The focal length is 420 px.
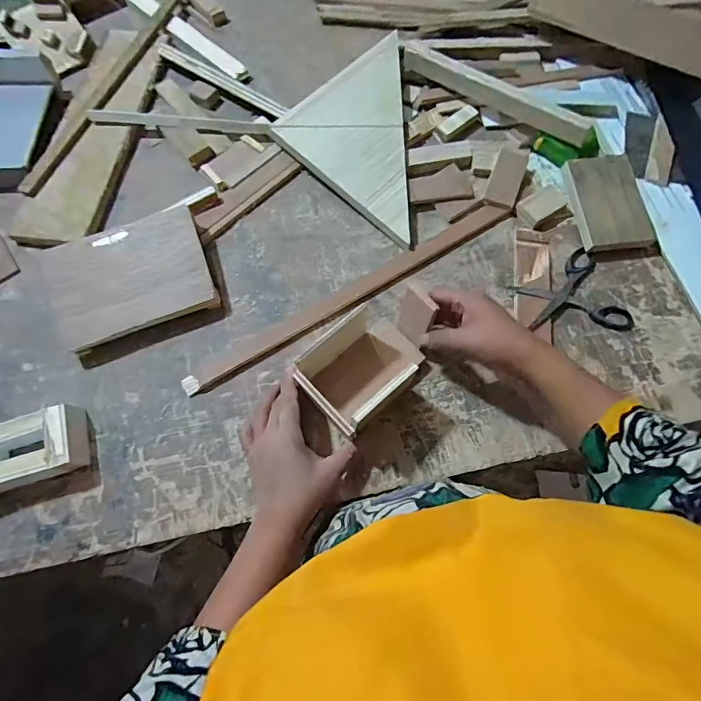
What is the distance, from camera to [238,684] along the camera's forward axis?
0.226m

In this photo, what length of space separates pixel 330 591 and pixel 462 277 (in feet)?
1.275

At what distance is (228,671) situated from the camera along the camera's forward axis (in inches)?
9.34

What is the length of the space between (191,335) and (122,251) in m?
0.129

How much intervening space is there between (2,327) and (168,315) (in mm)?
204

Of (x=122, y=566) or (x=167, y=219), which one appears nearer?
(x=167, y=219)

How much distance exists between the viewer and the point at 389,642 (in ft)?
0.713

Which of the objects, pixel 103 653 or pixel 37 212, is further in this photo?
pixel 103 653

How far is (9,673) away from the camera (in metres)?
1.130

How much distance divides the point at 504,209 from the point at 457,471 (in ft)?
1.113

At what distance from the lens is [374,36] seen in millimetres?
671

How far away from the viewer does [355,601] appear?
0.835 feet

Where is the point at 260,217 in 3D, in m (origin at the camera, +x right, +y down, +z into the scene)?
(-0.119, -0.176, 0.557)

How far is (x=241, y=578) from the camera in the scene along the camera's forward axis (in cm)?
35.3

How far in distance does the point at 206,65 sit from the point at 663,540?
777 millimetres

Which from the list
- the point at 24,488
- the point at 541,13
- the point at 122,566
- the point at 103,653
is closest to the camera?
the point at 24,488

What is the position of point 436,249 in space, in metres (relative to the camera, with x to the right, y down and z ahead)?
(0.110, -0.129, 0.536)

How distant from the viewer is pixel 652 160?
1.878 feet

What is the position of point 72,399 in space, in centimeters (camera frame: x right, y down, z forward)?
(-31.8, 5.6, 48.0)

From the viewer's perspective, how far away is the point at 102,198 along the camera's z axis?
565 mm

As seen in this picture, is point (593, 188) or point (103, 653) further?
point (103, 653)

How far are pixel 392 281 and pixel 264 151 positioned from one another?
10.51 inches

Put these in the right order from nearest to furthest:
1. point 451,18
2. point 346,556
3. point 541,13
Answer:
1. point 346,556
2. point 541,13
3. point 451,18
